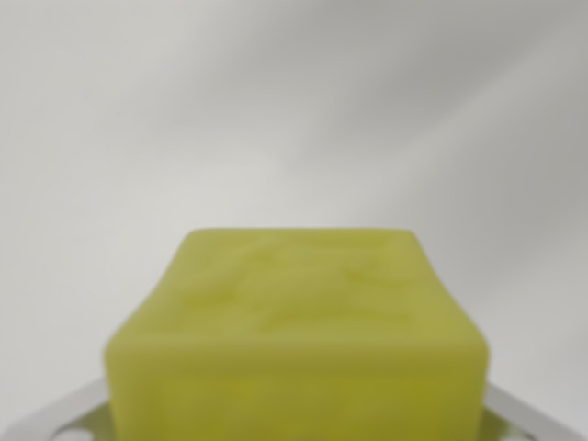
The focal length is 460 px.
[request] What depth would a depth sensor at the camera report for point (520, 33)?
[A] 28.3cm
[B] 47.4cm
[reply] [A] 28.3cm
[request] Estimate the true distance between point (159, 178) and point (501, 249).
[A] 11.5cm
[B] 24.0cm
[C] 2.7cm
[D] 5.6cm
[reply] [B] 24.0cm
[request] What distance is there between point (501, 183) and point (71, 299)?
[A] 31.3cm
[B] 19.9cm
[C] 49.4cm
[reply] [A] 31.3cm
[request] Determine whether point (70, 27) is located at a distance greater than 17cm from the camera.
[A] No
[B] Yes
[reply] [B] Yes
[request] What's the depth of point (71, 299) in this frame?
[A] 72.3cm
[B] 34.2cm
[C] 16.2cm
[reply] [B] 34.2cm
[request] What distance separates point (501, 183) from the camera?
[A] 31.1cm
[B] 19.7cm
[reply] [A] 31.1cm
